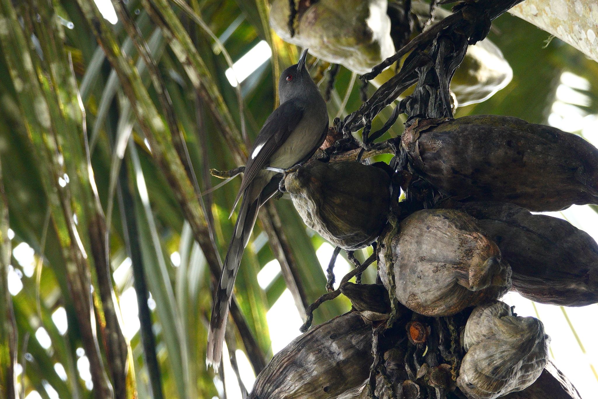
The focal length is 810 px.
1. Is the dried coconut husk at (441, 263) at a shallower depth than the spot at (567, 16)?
yep
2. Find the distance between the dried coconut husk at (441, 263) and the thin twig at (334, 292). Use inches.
That's roughly 5.0in.
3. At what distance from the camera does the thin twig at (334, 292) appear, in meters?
I'd estimate 0.830m.
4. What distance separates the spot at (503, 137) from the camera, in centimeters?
The spot at (503, 137) sits about 81.8cm away.
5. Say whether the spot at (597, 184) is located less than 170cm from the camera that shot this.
yep
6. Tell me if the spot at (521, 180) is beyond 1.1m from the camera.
nope
